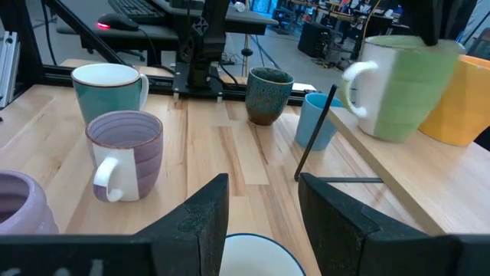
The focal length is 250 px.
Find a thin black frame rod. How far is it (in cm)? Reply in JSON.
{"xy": [322, 117], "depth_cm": 36.5}
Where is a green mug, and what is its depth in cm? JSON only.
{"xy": [109, 83], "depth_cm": 36.0}
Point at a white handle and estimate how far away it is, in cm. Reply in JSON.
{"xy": [106, 168], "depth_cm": 26.7}
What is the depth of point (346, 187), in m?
0.447
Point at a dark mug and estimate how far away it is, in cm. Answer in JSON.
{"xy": [272, 89], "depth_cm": 51.0}
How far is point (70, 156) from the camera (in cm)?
38.5
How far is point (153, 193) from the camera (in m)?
0.356
